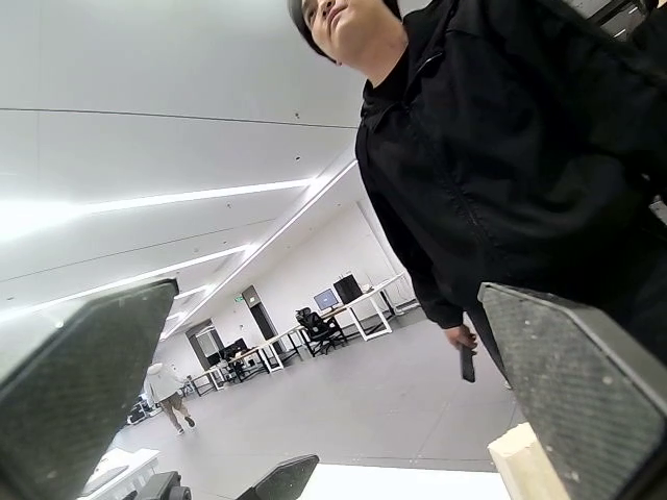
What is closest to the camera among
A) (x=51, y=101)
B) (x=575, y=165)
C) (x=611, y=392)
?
(x=611, y=392)

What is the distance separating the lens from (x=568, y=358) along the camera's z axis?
0.061 meters

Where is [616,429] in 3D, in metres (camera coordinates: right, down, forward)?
(0.046, 0.026, 0.050)

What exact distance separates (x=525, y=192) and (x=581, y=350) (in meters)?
0.528

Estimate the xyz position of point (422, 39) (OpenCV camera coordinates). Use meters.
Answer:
(0.162, -0.408, 0.563)

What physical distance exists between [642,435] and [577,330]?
0.060 feet

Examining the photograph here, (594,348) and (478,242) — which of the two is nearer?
(594,348)

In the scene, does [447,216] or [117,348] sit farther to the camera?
[447,216]

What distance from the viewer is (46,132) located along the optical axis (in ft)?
6.558

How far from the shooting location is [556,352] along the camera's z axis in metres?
0.064

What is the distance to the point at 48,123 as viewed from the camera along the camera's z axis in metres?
1.950

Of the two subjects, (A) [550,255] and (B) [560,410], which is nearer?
(B) [560,410]

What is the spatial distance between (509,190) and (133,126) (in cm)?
264.7

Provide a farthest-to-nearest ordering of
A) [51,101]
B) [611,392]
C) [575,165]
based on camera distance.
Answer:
[51,101], [575,165], [611,392]

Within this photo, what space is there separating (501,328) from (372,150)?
0.643 meters

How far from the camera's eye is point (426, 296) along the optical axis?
2.772ft

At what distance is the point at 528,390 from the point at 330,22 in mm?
732

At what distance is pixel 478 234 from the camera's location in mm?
547

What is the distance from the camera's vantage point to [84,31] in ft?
5.327

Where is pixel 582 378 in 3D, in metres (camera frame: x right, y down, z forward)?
(0.046, 0.020, 0.057)

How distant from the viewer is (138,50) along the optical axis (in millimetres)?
1858

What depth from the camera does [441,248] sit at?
2.052ft

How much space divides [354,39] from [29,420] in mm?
729
